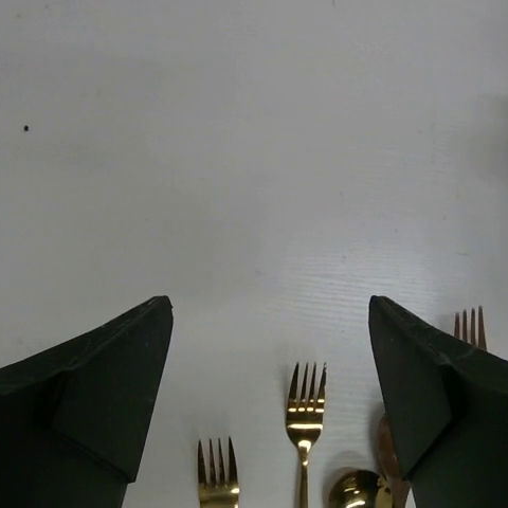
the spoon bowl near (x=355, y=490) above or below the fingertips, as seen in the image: below
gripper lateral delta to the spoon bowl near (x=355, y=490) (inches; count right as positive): 1.9
